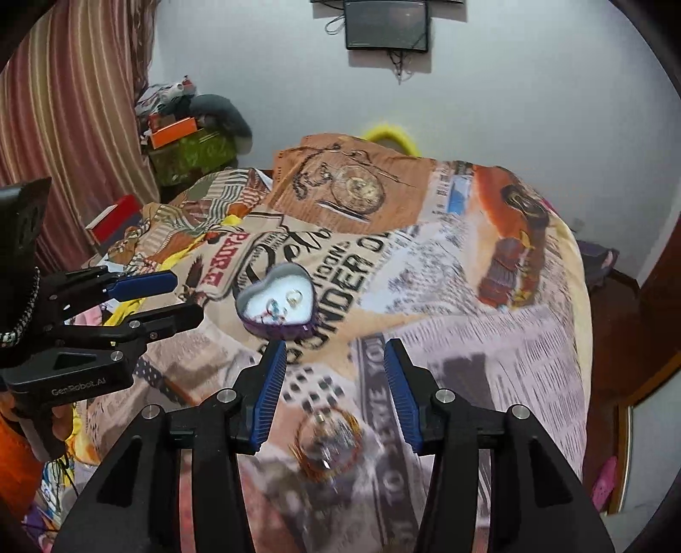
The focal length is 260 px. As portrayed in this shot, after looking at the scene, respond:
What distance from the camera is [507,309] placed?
300 mm

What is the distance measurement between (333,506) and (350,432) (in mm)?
67

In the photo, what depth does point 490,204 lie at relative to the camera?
0.54 metres

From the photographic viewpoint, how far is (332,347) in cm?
27.2

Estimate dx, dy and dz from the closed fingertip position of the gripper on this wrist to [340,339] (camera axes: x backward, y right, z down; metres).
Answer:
(-0.157, 0.008, 0.028)

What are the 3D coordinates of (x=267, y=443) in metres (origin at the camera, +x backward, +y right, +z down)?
(-0.181, -0.053, 0.133)

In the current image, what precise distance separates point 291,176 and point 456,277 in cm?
43.9

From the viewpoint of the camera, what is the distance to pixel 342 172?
1.926 ft

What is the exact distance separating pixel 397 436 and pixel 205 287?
31.0 centimetres

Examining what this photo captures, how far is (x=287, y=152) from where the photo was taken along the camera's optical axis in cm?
61.8

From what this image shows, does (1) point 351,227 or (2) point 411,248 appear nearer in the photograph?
(2) point 411,248

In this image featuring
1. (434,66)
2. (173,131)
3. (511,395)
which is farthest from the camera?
(173,131)

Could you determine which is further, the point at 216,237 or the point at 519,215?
the point at 519,215

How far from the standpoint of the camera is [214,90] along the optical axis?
1311mm

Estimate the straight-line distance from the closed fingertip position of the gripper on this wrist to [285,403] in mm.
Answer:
114

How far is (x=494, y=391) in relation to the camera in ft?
0.72

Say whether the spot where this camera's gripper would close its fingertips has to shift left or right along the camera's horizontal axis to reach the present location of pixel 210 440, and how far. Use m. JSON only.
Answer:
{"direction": "left", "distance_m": 0.033}

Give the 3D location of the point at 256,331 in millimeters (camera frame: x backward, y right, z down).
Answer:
(-302, -90, 60)

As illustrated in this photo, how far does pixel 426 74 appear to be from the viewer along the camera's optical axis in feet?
2.99

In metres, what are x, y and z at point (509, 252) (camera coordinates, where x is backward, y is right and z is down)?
(-0.425, 0.345, -0.056)

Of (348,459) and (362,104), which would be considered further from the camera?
(362,104)

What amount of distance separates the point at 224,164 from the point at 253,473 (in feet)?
6.04

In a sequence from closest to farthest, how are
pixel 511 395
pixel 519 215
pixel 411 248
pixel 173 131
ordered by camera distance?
pixel 511 395
pixel 411 248
pixel 519 215
pixel 173 131

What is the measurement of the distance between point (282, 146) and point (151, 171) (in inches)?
36.64

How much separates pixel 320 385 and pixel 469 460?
0.19 metres

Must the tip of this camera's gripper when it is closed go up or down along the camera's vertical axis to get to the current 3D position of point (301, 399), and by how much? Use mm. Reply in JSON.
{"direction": "down", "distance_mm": 67}

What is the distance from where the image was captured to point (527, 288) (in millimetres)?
352
